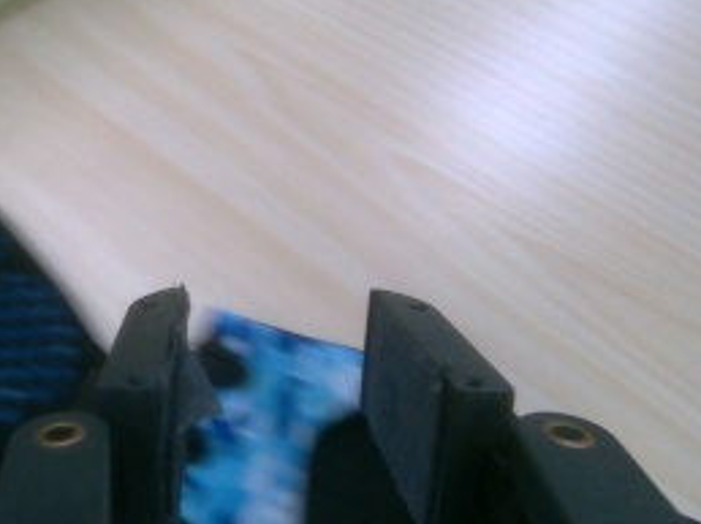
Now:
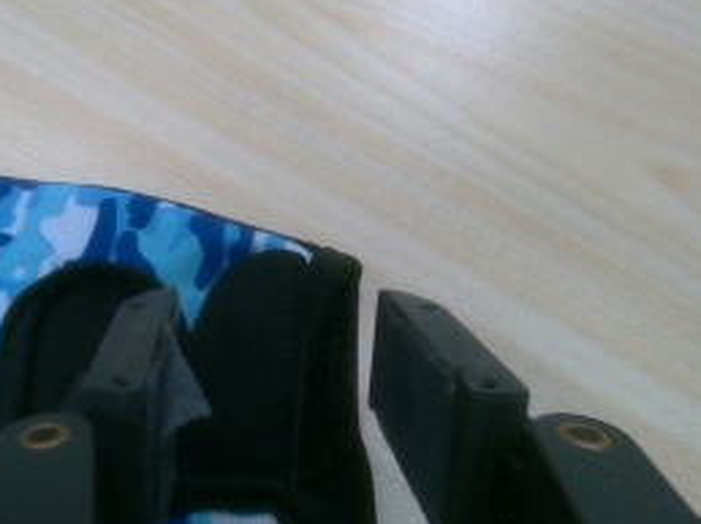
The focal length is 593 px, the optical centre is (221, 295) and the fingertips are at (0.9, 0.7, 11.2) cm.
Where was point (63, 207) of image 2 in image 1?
[344, 367]
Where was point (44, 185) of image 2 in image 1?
[328, 347]
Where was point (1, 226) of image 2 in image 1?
[293, 372]
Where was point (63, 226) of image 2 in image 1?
[345, 383]
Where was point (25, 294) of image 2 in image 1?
[324, 433]
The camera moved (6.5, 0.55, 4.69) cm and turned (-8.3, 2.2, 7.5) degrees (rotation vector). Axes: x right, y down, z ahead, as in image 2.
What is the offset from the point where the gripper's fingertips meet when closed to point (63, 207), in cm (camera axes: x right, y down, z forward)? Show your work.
Same point in image 1: (344, 367)
Lens distortion: small
With the camera's turn undone = (344, 367) rotated by (8.3, -2.2, -7.5) degrees = (323, 266)
Disparity in x = 323 − 63 = 260 px
Pixels from centre = 323 − 221 = 102 px
Depth = (focal length × move right − pixels from centre × move ahead) / disparity = (593 × 6.5 − 102 × 4.69) / 260 = (3854.5 − 478.38) / 260 = 3376.12 / 260 = 13.0 cm
Right of the camera = (x − centre x) × depth / focal length = (63 − 221) × 13.0 / 593 = -3.5 cm
Down from the camera = (y − centre y) × depth / focal length = (207 − 295) × 13.0 / 593 = -1.9 cm
From the fingertips = (right, down, depth) − fingertips = (-3.5, -1.9, 13.0) − (0.9, 0.7, 11.2) = (-4.4, -2.6, 1.8) cm
If I closed now, would that point be between the fingertips? no
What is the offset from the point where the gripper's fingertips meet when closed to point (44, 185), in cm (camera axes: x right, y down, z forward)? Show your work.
Same point in image 1: (328, 347)
Lens distortion: small
With the camera's turn undone = (328, 347) rotated by (8.3, -2.2, -7.5) degrees = (305, 248)
Disparity in x = 305 − 44 = 261 px
Pixels from centre = 305 − 221 = 84 px
Depth = (focal length × move right − pixels from centre × move ahead) / disparity = (593 × 6.5 − 84 × 4.69) / 261 = (3854.5 − 393.96) / 261 = 3460.54 / 261 = 13.3 cm
Right of the camera = (x − centre x) × depth / focal length = (44 − 221) × 13.3 / 593 = -4.0 cm
Down from the camera = (y − centre y) × depth / focal length = (185 − 295) × 13.3 / 593 = -2.5 cm
From the fingertips = (right, down, depth) − fingertips = (-4.0, -2.5, 13.3) − (0.9, 0.7, 11.2) = (-4.9, -3.2, 2.1) cm
If I closed now, would that point be between the fingertips? no
